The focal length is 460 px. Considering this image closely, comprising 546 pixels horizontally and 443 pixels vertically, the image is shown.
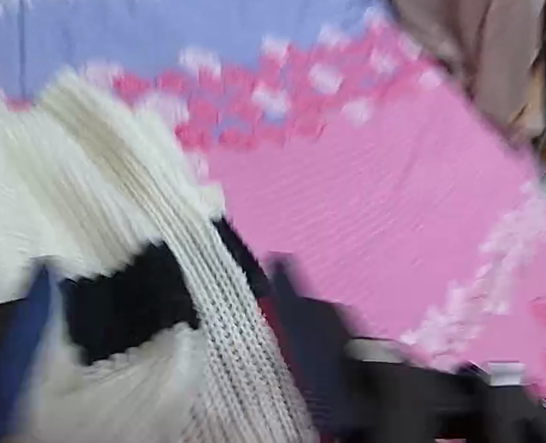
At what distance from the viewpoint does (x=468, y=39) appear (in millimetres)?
584

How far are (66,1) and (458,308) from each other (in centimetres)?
44.7

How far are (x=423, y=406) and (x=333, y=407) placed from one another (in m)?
0.015

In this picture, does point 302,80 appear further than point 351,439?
Yes

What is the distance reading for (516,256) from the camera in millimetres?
400

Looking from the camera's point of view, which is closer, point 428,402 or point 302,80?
point 428,402

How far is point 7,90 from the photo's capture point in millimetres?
297

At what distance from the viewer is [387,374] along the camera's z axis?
79 mm

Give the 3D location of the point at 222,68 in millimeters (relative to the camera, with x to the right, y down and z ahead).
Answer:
(-43, -140, 404)

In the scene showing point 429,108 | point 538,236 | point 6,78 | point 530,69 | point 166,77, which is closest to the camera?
point 6,78

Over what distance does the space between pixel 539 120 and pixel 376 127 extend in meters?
0.412

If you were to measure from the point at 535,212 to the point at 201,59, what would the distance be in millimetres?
395

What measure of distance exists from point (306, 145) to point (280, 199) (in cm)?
7.0

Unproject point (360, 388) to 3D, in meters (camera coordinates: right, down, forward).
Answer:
(0.017, 0.029, 0.077)

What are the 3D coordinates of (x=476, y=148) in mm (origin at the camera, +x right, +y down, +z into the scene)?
(237, -73, 488)

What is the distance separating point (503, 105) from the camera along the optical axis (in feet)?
1.944

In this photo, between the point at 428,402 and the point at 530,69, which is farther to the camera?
the point at 530,69

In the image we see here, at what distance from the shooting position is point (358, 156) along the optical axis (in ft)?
1.302

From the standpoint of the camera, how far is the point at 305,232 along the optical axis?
1.062 ft

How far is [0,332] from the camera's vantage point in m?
0.075

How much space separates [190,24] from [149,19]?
4.3 centimetres

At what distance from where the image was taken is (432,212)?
1.280 feet

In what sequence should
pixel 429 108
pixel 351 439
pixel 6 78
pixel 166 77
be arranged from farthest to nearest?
pixel 429 108
pixel 166 77
pixel 6 78
pixel 351 439
